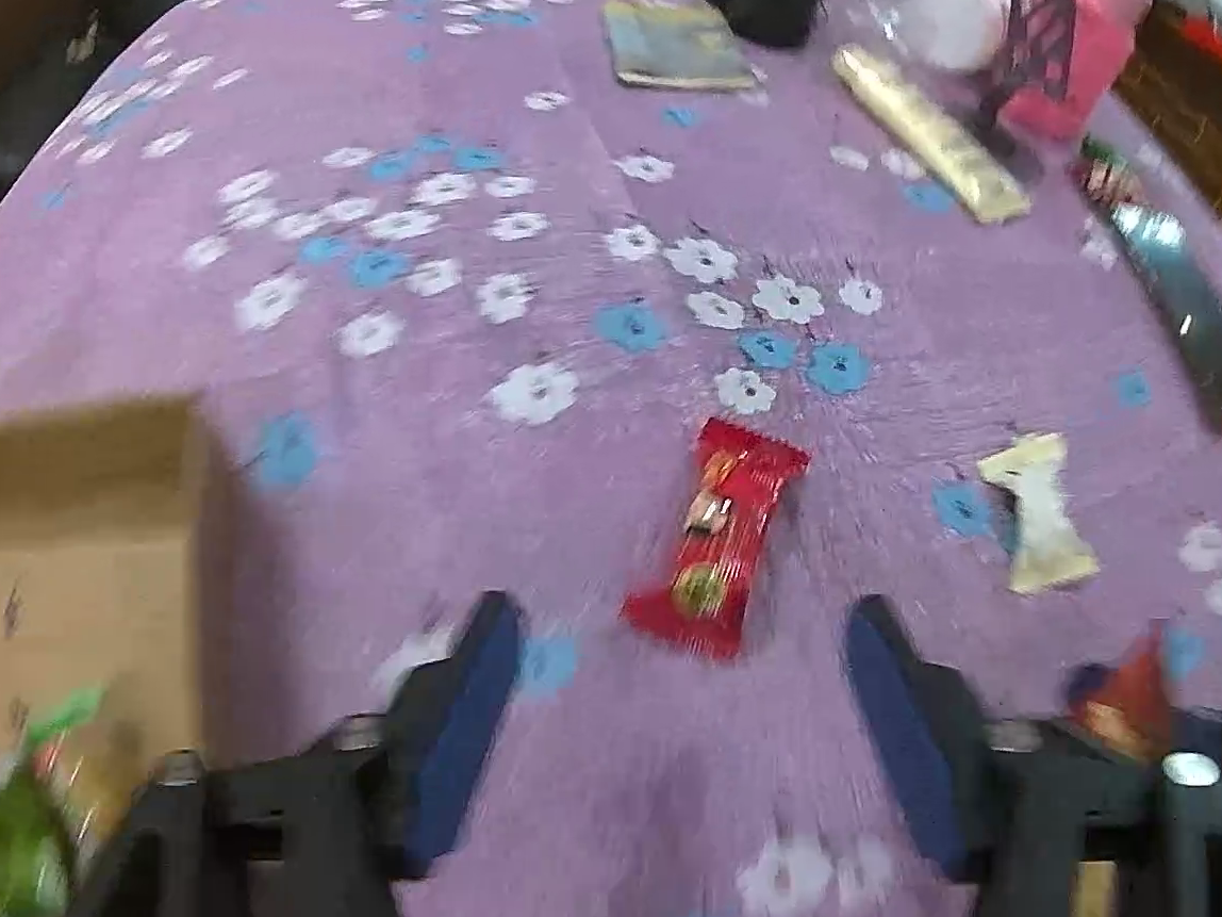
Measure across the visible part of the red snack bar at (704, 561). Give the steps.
Physical span ≈ 6.8 cm
Edges: (673, 646), (753, 431)
Span in the image = √((753 − 673)² + (646 − 431)²) = 229 px
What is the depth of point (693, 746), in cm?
16.0
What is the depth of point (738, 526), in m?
0.179
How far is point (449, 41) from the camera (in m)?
0.327
